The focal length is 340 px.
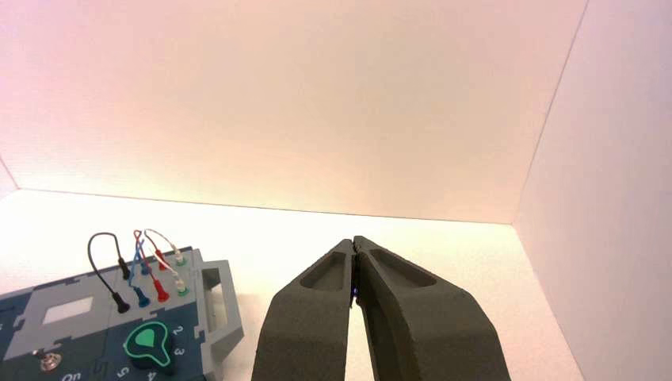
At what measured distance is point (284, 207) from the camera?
2.251 feet

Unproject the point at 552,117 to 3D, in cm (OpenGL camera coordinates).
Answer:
(33.0, 10.7, -50.4)

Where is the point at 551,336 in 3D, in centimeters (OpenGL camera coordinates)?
(28.6, -19.4, -44.0)

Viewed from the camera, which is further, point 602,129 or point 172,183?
point 172,183

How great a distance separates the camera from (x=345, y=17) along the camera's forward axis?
1.576 ft

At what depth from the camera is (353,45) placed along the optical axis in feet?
1.636

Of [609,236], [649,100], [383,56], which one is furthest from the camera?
[383,56]

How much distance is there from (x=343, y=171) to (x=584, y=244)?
0.372 metres

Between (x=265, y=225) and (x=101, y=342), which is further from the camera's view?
(x=265, y=225)

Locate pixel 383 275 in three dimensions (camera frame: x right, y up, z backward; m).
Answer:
(0.014, -0.025, -0.096)

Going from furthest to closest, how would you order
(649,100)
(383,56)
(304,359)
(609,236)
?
(383,56)
(609,236)
(649,100)
(304,359)

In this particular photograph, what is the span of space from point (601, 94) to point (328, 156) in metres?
0.394

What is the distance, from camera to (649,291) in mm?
334

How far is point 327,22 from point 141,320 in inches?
18.18

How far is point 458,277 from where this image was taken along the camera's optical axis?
524 millimetres

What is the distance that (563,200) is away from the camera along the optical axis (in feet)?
1.545

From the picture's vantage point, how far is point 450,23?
464 millimetres

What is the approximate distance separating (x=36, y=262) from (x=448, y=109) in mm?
731

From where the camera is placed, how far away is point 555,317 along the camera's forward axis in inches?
18.31

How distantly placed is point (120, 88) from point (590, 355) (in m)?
0.809

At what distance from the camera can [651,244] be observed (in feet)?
1.091

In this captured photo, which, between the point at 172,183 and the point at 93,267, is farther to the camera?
the point at 172,183

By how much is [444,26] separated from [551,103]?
0.201m
